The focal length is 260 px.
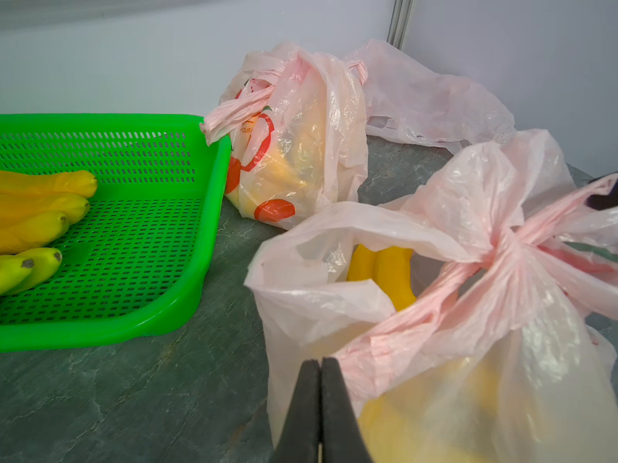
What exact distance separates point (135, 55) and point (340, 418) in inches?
21.42

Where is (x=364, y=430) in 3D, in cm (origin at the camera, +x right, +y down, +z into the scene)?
(3.0, 10.0, 14.0)

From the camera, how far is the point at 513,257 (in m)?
0.119

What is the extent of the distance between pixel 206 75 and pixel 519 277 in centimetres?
55.5

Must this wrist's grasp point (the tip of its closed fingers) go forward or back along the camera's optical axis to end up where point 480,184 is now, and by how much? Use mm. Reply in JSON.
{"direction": "forward", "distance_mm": 38}

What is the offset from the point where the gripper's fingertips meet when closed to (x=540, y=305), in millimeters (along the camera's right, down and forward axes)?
(102, -19, 19)

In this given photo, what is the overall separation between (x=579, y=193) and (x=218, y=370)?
30.4 cm

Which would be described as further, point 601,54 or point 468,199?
point 601,54

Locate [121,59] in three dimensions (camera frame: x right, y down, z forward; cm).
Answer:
(-29.4, -25.2, 40.8)

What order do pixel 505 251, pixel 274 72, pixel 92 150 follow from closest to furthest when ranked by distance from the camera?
pixel 505 251 < pixel 274 72 < pixel 92 150

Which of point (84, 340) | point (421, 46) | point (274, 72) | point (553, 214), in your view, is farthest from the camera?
point (421, 46)

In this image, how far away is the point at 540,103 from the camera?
517mm

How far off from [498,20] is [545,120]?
0.217 m

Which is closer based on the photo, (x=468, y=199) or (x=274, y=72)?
(x=468, y=199)

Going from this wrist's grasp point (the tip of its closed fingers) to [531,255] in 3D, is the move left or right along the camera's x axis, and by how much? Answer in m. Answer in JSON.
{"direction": "right", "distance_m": 0.104}

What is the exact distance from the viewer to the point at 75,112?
1.352 ft

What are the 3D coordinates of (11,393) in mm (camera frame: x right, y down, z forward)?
(-266, 136, 238)

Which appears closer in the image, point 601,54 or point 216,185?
point 216,185

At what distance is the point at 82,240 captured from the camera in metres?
0.330

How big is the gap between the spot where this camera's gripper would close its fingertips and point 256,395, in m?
0.180

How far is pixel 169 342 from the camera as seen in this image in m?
0.266

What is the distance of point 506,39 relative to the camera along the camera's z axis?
52.3 centimetres

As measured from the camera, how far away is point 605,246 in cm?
14.8

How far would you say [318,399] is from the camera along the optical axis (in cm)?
7.6

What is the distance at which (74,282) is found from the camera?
0.296 metres

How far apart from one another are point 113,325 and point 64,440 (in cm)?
13.0
